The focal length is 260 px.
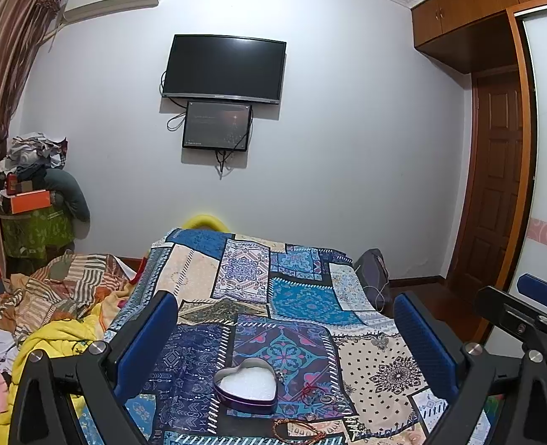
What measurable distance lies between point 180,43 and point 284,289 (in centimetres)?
153.3

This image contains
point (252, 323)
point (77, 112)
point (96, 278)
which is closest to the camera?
point (252, 323)

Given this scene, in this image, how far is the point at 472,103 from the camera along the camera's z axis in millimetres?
1604

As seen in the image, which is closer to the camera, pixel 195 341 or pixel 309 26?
pixel 195 341

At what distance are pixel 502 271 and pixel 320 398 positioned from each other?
1.19 meters

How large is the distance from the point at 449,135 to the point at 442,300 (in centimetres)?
141.8

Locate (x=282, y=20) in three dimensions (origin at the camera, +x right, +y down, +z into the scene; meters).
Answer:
(0.042, -1.371, 1.359)

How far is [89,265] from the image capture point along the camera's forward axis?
92.2 centimetres

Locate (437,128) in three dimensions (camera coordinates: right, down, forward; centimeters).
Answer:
(134.9, -78.1, 170.9)

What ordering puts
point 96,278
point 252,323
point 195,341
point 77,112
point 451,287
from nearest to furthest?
point 195,341 < point 252,323 < point 96,278 < point 77,112 < point 451,287

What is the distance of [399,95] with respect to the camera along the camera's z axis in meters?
1.60

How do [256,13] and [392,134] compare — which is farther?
[392,134]

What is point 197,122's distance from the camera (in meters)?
1.40

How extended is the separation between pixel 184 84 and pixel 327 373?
1.57 metres

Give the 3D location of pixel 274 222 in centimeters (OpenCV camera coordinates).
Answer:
(0.8, 0.2, 170.1)

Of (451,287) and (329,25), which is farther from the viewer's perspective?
(451,287)

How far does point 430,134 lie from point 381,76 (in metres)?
0.62

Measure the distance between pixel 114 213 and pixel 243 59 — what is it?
1300mm

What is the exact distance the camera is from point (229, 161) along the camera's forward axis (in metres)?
1.56

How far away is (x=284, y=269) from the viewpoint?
893 mm

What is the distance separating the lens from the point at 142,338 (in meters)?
0.08

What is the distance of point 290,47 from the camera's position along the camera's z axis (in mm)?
1420

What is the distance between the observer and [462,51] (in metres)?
1.25
